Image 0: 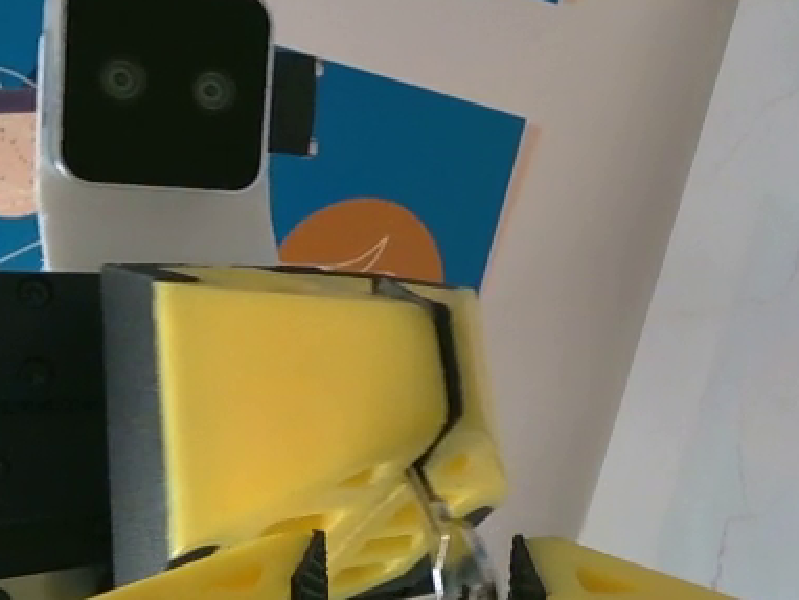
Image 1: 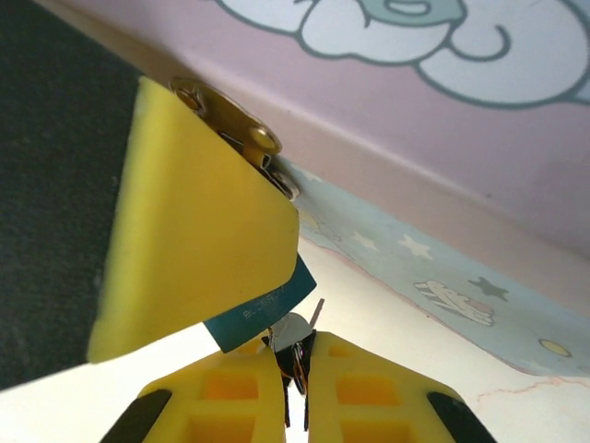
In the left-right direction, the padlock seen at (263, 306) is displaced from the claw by 0.3 inches to the left.
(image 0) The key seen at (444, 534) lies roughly 0.6 inches from the fingertips.
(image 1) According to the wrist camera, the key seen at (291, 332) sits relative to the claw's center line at 0.4 inches up.
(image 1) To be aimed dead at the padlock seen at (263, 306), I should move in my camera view up.
